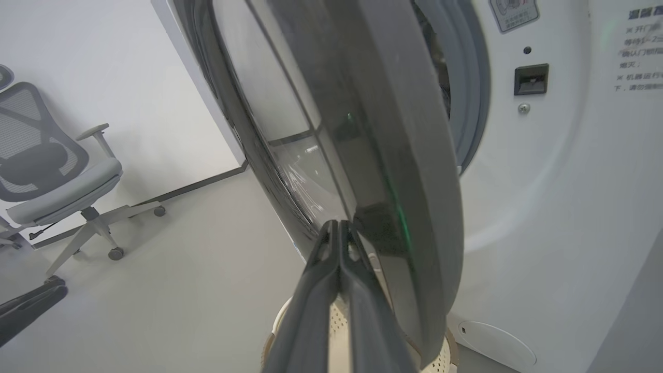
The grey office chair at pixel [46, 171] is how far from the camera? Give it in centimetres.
148.4 cm.

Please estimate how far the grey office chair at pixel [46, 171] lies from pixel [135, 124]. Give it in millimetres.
596 mm.

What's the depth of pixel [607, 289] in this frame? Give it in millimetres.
229 mm.

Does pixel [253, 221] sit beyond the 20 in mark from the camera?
Yes.

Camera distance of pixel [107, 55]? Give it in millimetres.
1400 mm.

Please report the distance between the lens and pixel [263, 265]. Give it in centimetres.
86.1 cm.

